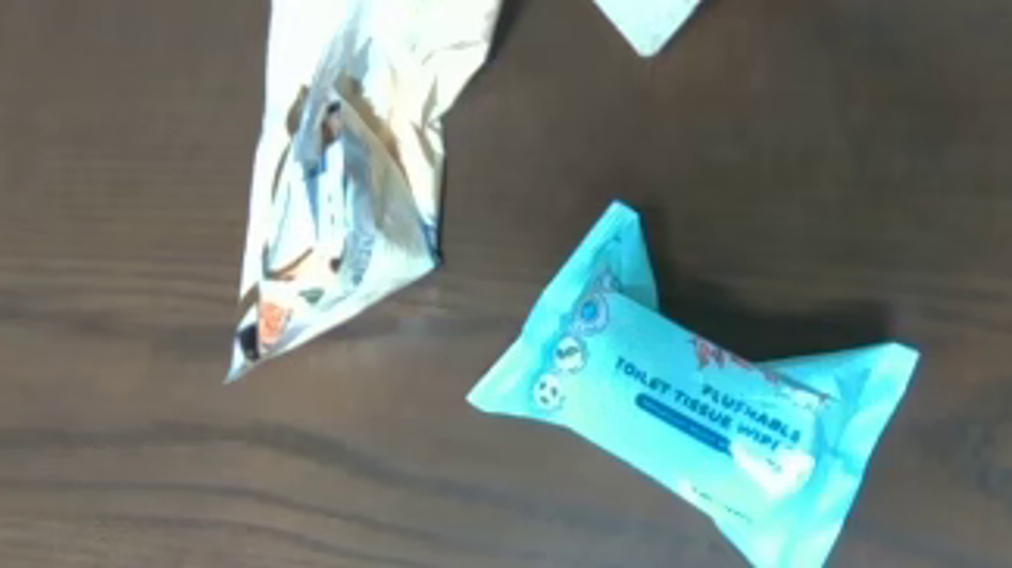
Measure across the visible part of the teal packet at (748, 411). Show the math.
Real size ≈ 11.6 cm
Opposite edges: (548, 289), (860, 479)
Apparent size = √((860 − 548)² + (479 − 289)²) = 365 px
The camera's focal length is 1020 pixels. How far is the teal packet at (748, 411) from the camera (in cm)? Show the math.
Depth = focal length × real size ÷ apparent size = 1020 × 11.6 ÷ 365 = 32.4 cm
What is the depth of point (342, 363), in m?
0.403
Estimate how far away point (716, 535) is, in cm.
34.8
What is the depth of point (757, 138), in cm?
36.7
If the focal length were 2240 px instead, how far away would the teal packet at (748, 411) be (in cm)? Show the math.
Depth = focal length × real size ÷ apparent size = 2240 × 11.6 ÷ 365 = 71.2 cm
